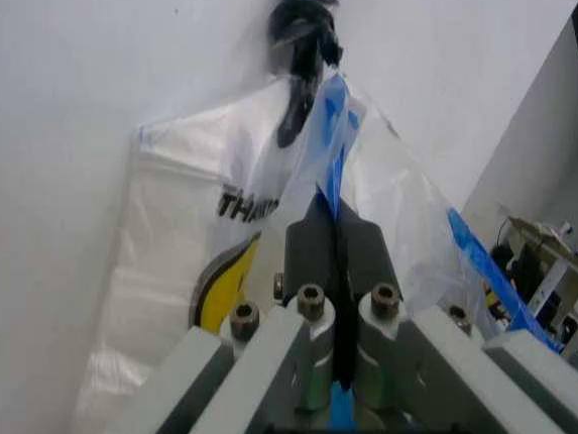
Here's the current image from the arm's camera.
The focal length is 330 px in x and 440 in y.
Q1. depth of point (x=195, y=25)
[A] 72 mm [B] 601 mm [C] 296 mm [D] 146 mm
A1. [C]

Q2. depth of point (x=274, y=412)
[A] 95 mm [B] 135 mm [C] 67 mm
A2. [C]

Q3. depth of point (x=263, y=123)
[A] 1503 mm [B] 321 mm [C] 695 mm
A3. [B]

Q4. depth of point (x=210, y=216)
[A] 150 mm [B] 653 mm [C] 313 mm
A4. [C]

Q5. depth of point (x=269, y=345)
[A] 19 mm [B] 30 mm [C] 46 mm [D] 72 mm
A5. [D]

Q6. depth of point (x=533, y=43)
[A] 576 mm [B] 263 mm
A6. [A]

